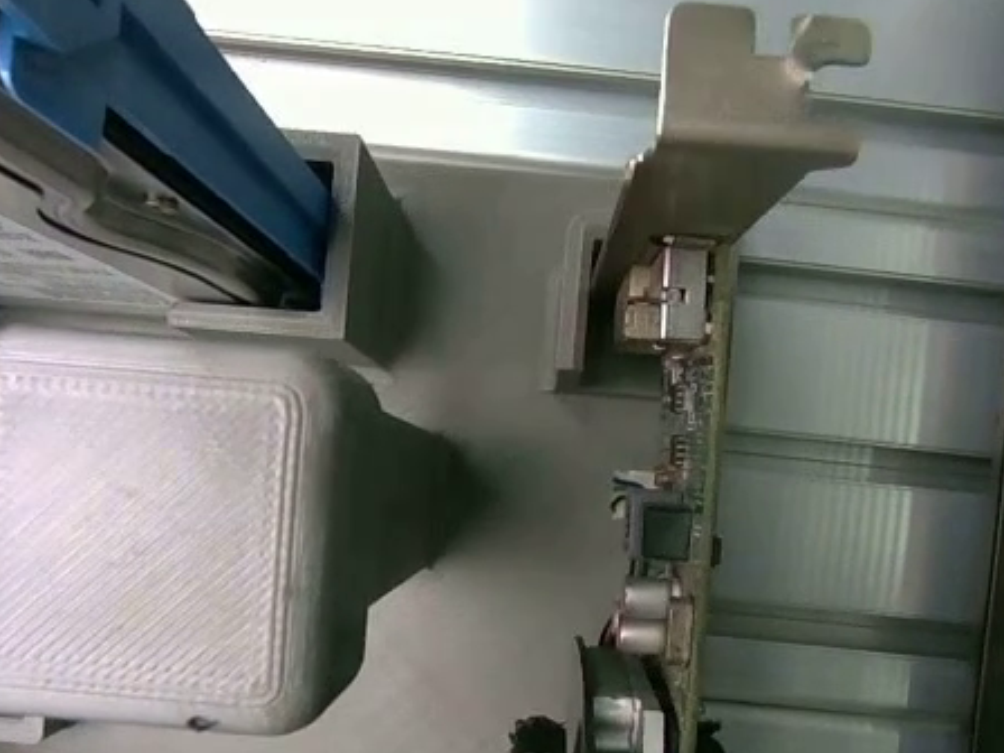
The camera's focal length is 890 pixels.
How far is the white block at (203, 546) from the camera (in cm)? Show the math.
Actual size ≈ 2.7 cm
Endpoints: (188, 724), (221, 340)
Size in the image = √((221 - 188)² + (724 - 340)²) = 385 px
Depth = focal length × actual size / size in the image = 890 × 2.7 / 385 = 6.2 cm
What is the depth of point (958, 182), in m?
0.204
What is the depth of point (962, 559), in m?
0.206
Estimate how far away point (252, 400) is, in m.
0.061
